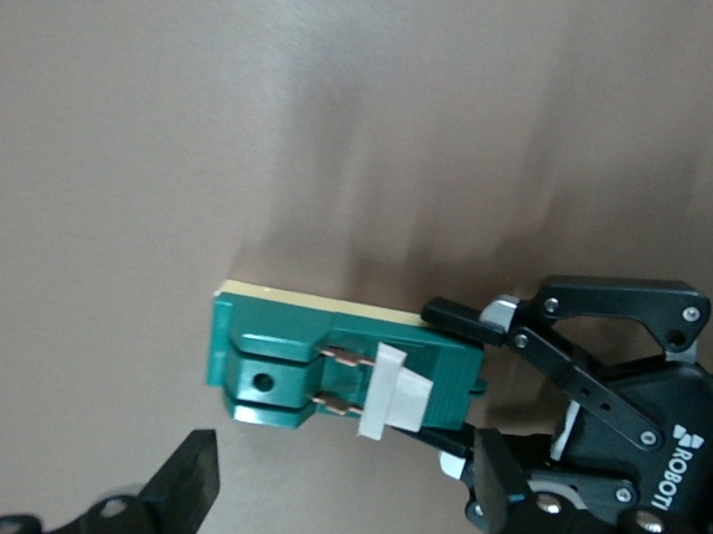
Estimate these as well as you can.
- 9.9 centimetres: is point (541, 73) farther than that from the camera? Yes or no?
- Yes
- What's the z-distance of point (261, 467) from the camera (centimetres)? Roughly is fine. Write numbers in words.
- Twenty-six centimetres
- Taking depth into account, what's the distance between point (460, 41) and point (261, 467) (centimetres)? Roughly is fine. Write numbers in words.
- Twenty-three centimetres
